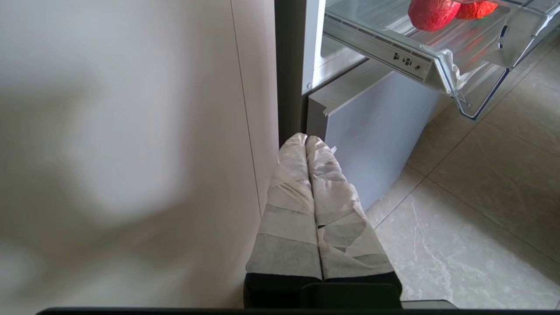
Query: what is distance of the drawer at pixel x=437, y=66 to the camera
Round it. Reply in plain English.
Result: Around 14 in.
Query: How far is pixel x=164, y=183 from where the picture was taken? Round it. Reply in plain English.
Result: Estimated at 16 in.
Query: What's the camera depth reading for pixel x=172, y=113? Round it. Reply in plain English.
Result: Roughly 14 in.
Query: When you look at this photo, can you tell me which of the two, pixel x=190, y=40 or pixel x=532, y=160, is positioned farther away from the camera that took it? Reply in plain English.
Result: It would be pixel x=532, y=160.
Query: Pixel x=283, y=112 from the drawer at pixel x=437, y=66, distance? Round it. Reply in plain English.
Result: About 11 in.
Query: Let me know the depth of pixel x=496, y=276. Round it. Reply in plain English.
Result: Approximately 42 in.
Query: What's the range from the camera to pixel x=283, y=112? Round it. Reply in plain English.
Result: The camera is 22 in from pixel x=283, y=112.
